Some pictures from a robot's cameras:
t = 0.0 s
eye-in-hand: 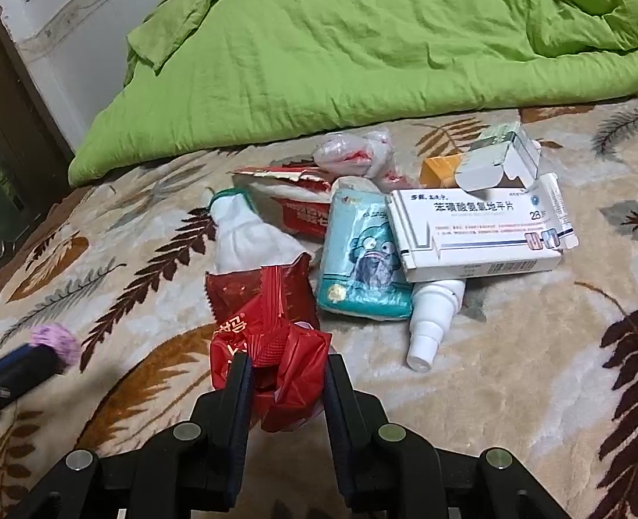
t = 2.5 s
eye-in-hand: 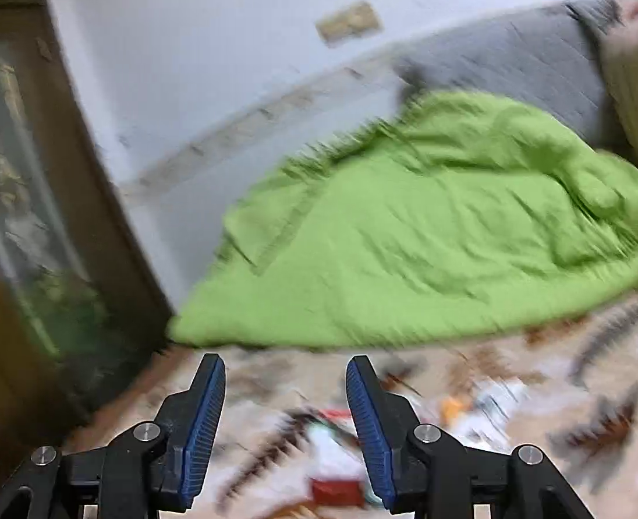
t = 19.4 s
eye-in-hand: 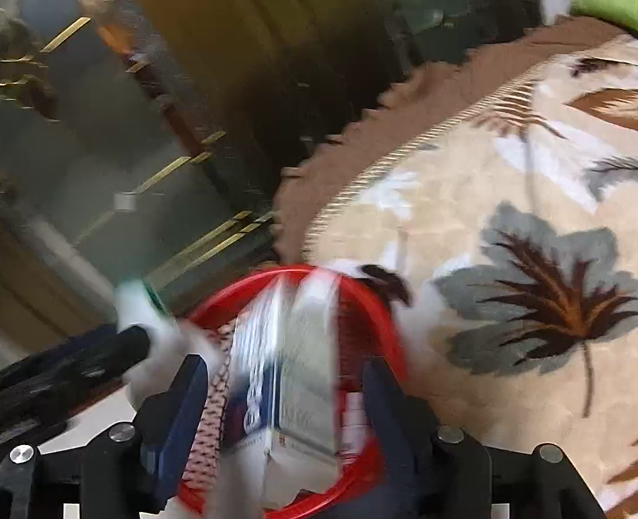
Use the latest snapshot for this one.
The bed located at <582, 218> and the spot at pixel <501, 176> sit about 7.9 cm from each other.
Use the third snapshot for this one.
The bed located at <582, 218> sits 20.4 cm from the camera.
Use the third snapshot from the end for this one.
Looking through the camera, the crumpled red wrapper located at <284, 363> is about 11.3 cm away.
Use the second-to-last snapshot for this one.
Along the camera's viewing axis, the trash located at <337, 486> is 35.5 cm out.
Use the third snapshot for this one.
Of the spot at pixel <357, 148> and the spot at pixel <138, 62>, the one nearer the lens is the spot at pixel <357, 148>.
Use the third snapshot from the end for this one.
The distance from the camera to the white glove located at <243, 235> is 24.3 cm.
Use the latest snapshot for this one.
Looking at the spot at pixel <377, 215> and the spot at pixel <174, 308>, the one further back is the spot at pixel <174, 308>.
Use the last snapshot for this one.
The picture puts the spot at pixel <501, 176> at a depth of 26.1 cm.
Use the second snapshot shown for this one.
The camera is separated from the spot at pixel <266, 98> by 101.5 cm.
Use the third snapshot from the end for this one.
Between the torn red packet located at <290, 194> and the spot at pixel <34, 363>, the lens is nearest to the spot at pixel <34, 363>.
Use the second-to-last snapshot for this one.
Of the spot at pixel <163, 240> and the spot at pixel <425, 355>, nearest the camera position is the spot at pixel <425, 355>.
